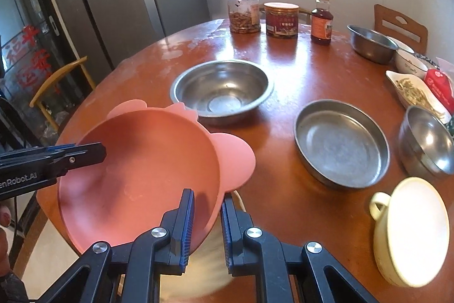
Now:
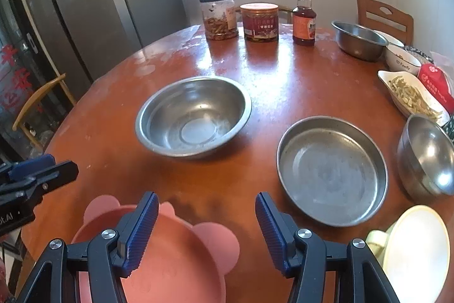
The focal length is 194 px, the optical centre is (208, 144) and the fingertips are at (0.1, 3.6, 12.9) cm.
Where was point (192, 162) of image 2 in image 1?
[218, 127]
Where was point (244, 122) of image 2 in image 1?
[266, 97]
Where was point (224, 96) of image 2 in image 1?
[249, 78]
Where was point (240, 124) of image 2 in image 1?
[262, 98]
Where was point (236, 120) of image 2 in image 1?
[258, 96]
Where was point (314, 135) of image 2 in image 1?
[326, 116]
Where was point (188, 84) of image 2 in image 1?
[219, 65]
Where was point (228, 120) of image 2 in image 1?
[251, 98]
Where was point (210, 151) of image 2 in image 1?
[234, 116]
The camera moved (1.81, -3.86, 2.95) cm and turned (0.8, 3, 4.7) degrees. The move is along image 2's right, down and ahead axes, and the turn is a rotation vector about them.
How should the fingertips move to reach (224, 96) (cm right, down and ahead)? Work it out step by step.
Match in image 1: (249, 78)
Lens distortion: too large to triangulate
Depth by eye ≈ 26.6 cm
Right of the camera ≈ 2.1 cm
Down from the camera ≈ -6.7 cm
Offset = (right, down, depth) - fingertips = (2.1, -6.7, 26.6) - (0.1, 3.6, 12.9) = (2.0, -10.3, 13.7) cm
Would closing now pinch that exact spot? no
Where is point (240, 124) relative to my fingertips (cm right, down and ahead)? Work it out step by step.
Match in image 1: (262, 98)
Lens distortion: too large to triangulate
Depth by eye ≈ 19.9 cm
Right of the camera = (x - centre x) · depth / focal length = (240 - 208) · 19.9 / 194 = 3.3 cm
Down from the camera = (y - centre y) · depth / focal length = (124 - 144) · 19.9 / 194 = -2.1 cm
Offset = (right, down, depth) - fingertips = (3.3, -2.1, 19.9) - (0.1, 3.6, 12.9) = (3.2, -5.7, 7.0) cm
Would closing now pinch that exact spot? no
